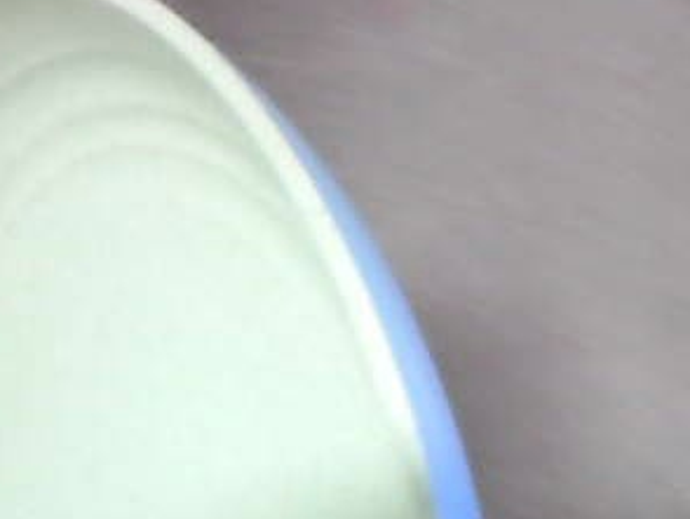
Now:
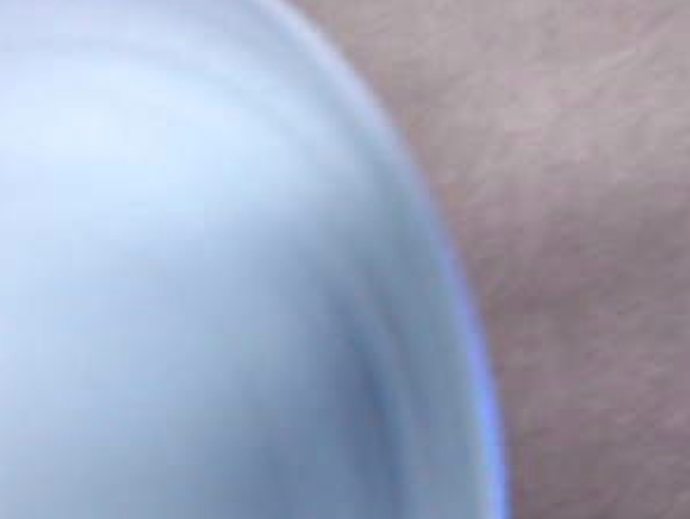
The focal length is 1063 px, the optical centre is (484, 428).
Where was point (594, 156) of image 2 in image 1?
out of view
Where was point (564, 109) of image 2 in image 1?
out of view
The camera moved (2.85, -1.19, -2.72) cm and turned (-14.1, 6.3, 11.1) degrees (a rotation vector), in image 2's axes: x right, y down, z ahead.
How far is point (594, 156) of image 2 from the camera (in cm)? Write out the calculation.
Same point in image 1: out of view, so can't triangulate
Estimated depth: about 28.9 cm
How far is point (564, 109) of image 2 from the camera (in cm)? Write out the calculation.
Same point in image 1: out of view, so can't triangulate
Estimated depth: about 29.3 cm
